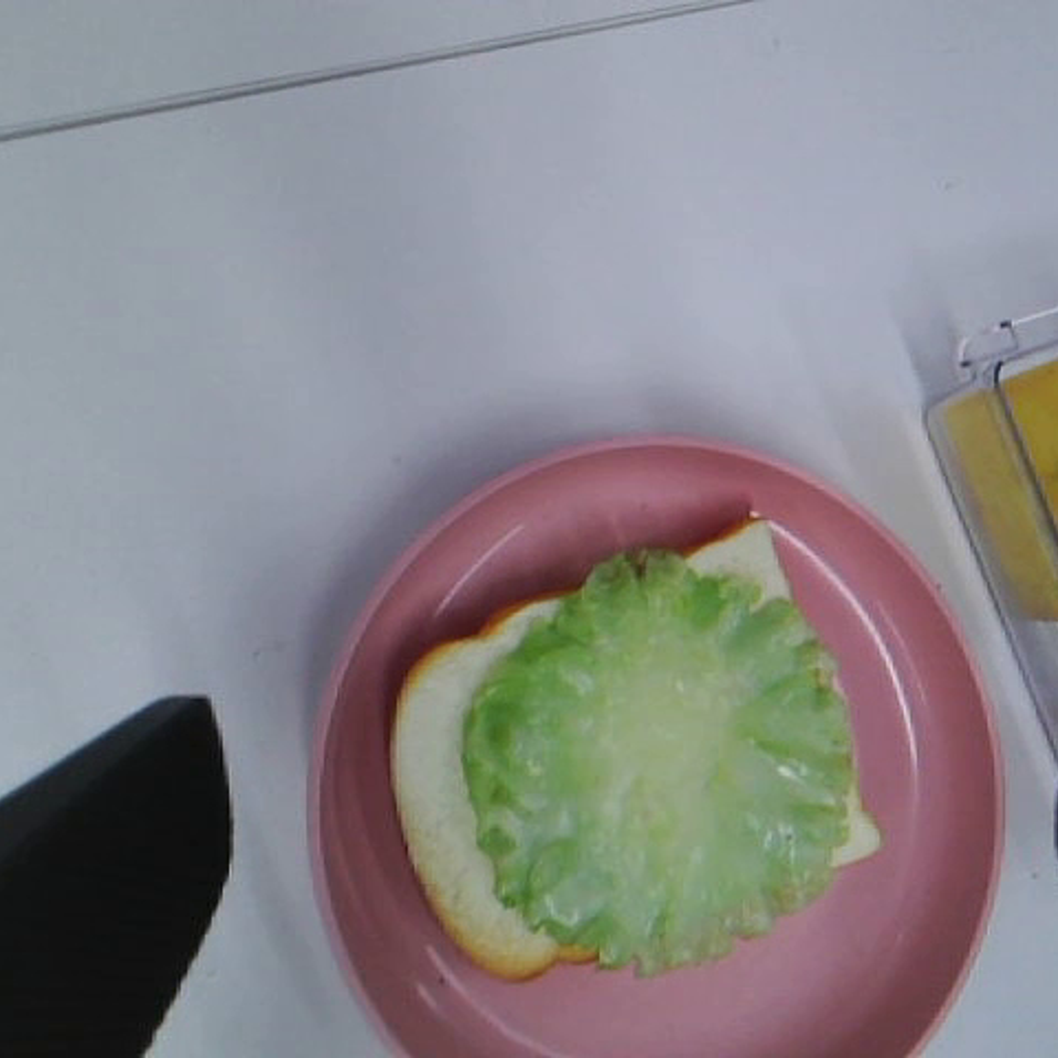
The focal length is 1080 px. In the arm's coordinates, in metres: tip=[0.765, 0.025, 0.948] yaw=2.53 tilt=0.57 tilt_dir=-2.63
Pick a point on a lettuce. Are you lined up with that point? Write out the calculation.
Lettuce: pixel (660, 754)
Where the gripper would land: (441, 688)
Offset right in the picture ~ 0.062 m
Offset up in the picture ~ -0.019 m
Picture right, in the arm's axes = (cos(yaw), sin(yaw)) = (cos(2.53), sin(2.53)) = (-0.819, 0.574)
Picture up, in the arm's axes = (-sin(yaw), cos(yaw)) = (-0.574, -0.819)
Move = offset right * picture right + offset up * picture up = 0.062 * (-0.819, 0.574) + (-0.019) * (-0.574, -0.819) = (-0.040, 0.051) m
New position = tip + move = (0.765, 0.025) + (-0.040, 0.051) = (0.725, 0.076) m
Distance to move = sqrt((-0.040)**2 + 0.051**2) = 0.065 m
Lined up (within 0.02 m)? 0.065 >= 0.02, so no
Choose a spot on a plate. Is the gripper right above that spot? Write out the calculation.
Plate: pixel (856, 975)
Where the gripper would land: (441, 688)
Offset right in the picture ~ 0.133 m
Offset up in the picture ~ -0.087 m
Picture right, in the arm's axes = (cos(yaw), sin(yaw)) = (cos(2.53), sin(2.53)) = (-0.819, 0.574)
Picture up, in the arm's axes = (-sin(yaw), cos(yaw)) = (-0.574, -0.819)
Move = offset right * picture right + offset up * picture up = 0.133 * (-0.819, 0.574) + (-0.087) * (-0.574, -0.819) = (-0.059, 0.148) m
New position = tip + move = (0.765, 0.025) + (-0.059, 0.148) = (0.706, 0.173) m
Distance to move = sqrt((-0.059)**2 + 0.148**2) = 0.159 m
Lined up (within 0.02 m)? 0.159 >= 0.02, so no
